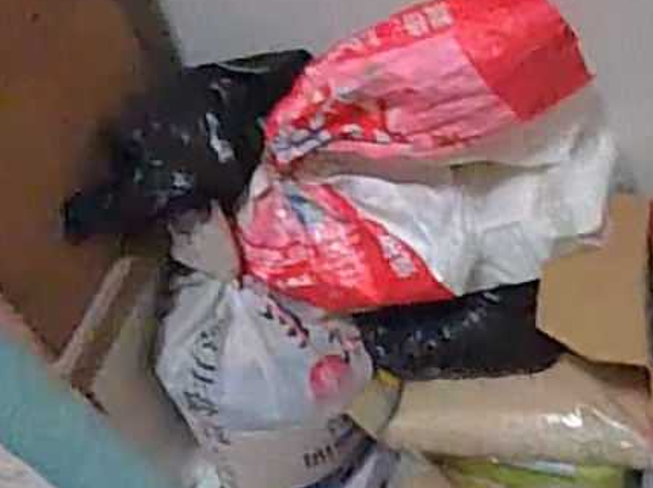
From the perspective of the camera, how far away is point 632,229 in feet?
3.34

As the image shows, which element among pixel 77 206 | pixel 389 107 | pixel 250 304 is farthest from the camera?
pixel 250 304

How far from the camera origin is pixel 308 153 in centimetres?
98.7

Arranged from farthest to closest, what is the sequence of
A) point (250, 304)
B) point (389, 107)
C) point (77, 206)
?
point (250, 304)
point (77, 206)
point (389, 107)

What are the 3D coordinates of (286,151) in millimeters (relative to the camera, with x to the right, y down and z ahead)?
(-42, -98, 991)

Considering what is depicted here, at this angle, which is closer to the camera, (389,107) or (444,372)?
(389,107)

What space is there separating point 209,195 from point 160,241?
3.12 inches

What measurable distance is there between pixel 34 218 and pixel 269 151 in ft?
0.84

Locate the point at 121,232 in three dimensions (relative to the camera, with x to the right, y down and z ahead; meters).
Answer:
(-0.223, -0.012, 1.040)

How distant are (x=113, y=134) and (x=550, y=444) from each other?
2.068ft

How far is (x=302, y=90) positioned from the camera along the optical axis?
95.3cm

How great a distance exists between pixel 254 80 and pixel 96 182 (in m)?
0.21

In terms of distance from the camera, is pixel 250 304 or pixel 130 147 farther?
pixel 250 304

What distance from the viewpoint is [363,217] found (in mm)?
1029

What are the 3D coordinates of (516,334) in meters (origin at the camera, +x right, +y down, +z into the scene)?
(0.230, 0.110, 1.103)

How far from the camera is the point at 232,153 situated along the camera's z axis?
1034 mm

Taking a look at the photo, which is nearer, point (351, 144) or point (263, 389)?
point (351, 144)

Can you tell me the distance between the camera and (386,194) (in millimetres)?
1023

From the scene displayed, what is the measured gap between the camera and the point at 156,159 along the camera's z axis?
1.00 m

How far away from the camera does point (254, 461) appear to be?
3.972 feet

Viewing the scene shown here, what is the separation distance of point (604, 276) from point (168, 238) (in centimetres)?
49.8

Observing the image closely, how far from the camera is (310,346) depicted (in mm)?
1128

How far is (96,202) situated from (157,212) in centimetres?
6.5
